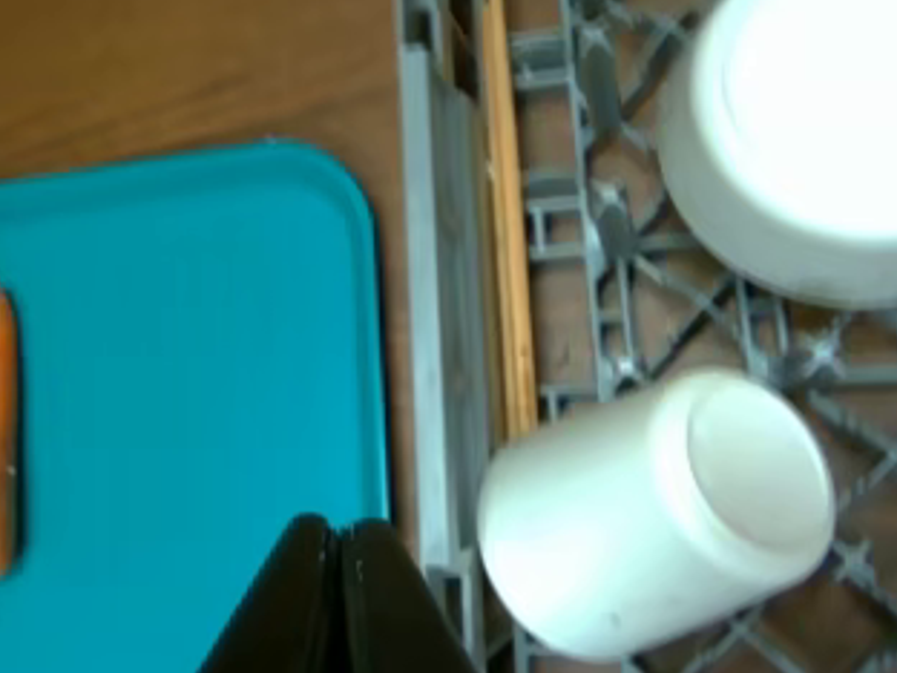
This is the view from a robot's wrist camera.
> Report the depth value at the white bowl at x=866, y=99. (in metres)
0.260
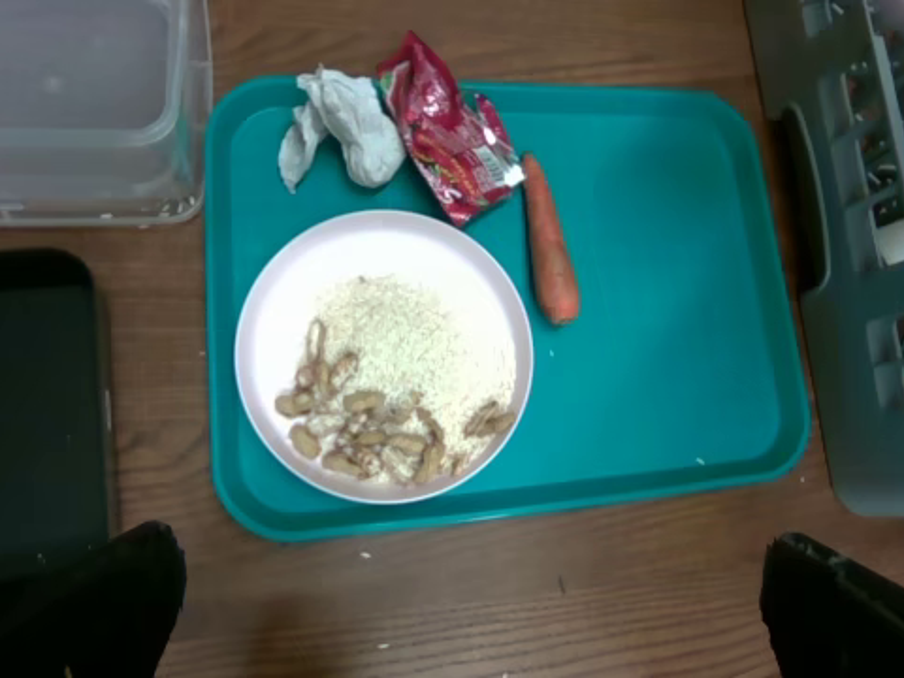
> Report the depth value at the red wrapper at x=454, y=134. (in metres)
0.426
